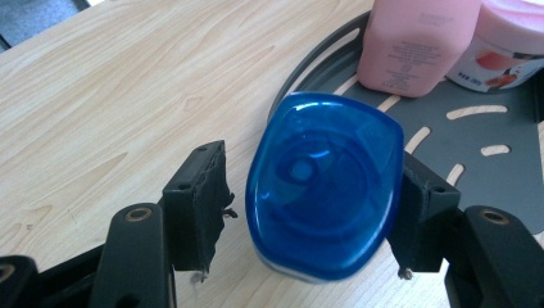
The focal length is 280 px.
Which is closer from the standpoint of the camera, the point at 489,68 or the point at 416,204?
the point at 416,204

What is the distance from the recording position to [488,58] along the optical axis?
22.3 cm

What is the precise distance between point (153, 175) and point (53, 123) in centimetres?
11.8

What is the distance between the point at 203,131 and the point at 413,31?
0.600 feet

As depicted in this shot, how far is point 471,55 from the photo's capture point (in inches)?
9.09

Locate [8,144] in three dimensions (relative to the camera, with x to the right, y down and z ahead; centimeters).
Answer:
(-24.4, -0.9, 25.5)

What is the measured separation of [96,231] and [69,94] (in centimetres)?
14.6

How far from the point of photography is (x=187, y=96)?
0.27 meters

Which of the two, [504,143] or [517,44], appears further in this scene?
[504,143]

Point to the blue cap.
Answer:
(323, 186)

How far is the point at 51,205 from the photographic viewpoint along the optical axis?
0.758ft

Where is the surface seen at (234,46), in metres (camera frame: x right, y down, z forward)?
(-0.040, -0.112, 0.291)

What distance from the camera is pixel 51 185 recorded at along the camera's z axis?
238 mm

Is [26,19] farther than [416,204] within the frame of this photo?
Yes

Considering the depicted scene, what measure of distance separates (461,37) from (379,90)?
0.08 metres

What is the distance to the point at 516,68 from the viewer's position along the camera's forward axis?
22.3 cm

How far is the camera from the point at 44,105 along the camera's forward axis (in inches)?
10.66

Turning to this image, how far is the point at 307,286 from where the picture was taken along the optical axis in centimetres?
20.0
